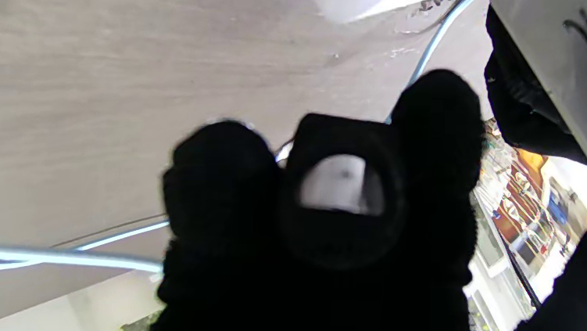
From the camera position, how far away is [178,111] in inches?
6.22

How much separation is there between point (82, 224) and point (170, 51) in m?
0.140

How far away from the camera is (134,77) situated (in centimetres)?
12.6

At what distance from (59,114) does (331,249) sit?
91 mm

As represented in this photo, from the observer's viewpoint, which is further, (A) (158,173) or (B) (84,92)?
(A) (158,173)

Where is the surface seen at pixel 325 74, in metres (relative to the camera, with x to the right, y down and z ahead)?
(0.015, -0.040, 0.186)

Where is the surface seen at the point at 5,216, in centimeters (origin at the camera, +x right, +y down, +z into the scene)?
(-10.4, 1.8, 17.9)

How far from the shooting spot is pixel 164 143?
0.180m

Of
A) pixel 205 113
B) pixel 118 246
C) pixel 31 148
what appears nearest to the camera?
pixel 31 148

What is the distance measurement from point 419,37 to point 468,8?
0.027m

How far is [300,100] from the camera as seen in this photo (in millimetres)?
201

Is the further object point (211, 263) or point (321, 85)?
point (321, 85)

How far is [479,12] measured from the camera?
0.201 m

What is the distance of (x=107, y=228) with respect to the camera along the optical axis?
255mm

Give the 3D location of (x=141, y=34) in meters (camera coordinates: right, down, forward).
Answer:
(-0.036, -0.032, 0.110)

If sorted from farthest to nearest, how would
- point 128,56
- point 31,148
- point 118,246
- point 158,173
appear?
point 118,246 → point 158,173 → point 31,148 → point 128,56

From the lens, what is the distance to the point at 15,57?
10.0cm

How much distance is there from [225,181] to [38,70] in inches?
2.15

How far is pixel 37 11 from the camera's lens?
0.091m

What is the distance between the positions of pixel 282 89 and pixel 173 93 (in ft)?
0.164

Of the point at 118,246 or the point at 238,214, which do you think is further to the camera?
the point at 118,246

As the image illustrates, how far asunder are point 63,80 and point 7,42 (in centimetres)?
2.0

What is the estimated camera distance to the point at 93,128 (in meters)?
0.144
